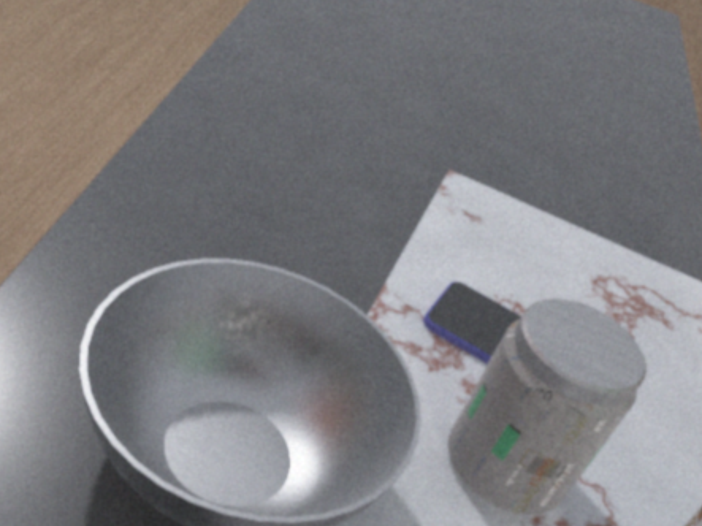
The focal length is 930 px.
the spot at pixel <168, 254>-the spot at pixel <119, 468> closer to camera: The spot at pixel <119, 468>
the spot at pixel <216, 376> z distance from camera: 0.597 m
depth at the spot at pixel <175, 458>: 0.544 m
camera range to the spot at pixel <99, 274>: 0.651 m
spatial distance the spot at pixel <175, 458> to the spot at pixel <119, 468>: 0.082 m
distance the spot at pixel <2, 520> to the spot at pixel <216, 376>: 0.164 m
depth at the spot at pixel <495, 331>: 0.725 m
